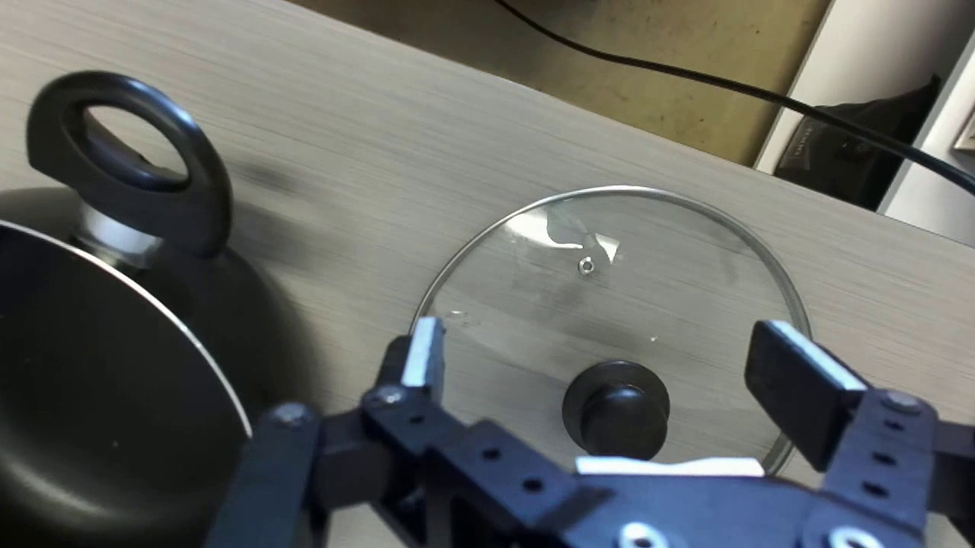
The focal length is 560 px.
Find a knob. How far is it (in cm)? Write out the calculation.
Pixel: (621, 415)
Edge pixels: (562, 403), (668, 413)
Apparent size = sqrt((668 - 562)**2 + (413 - 403)**2) = 106 px
True size ~ 6.3 cm
Distance = focal length * true size / apparent size = 560 * 6.3 / 106 = 33.3 cm
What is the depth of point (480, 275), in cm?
33.2
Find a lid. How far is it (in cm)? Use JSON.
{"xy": [525, 297], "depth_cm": 33.5}
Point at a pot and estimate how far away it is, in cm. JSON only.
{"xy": [115, 342], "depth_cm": 33.7}
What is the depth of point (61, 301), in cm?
31.9
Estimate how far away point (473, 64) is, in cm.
109.1
